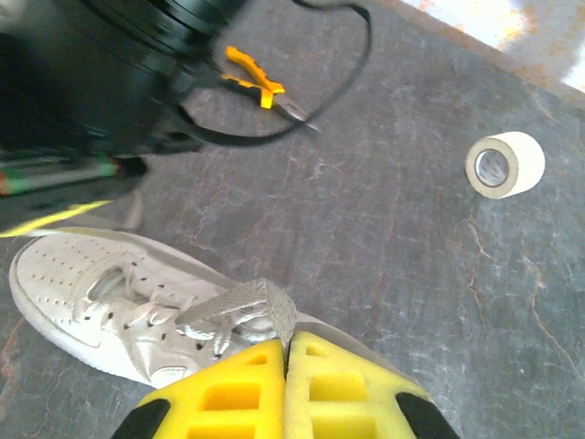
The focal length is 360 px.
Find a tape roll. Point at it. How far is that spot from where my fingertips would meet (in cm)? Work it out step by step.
Where the fingertips would meet: at (292, 353), depth ≈ 9.4 cm
Tape roll: at (505, 164), depth ≈ 37.7 cm
Forward = object depth - fingertip depth = 37.7 - 9.4 = 28.3 cm
Right of the fingertips ≈ 22.8 cm
Down from the fingertips ≈ -9.4 cm
Straight-line distance = √(forward² + right² + down²) = √(28.3² + 22.8² + (-9.4)²) = 37.5 cm
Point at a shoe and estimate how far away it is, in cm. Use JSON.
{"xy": [149, 315], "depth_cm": 20.5}
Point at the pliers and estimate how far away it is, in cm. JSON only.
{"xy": [267, 91], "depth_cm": 40.6}
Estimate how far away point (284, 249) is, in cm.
33.4
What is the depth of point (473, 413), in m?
0.291
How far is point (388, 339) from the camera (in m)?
0.309
